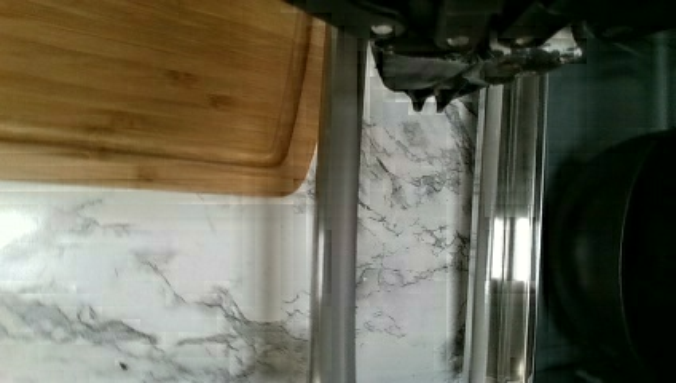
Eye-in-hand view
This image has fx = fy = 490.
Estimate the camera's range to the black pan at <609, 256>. ~291 mm
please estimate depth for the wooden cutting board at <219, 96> ~232 mm
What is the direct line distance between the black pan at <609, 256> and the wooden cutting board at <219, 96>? ~238 mm
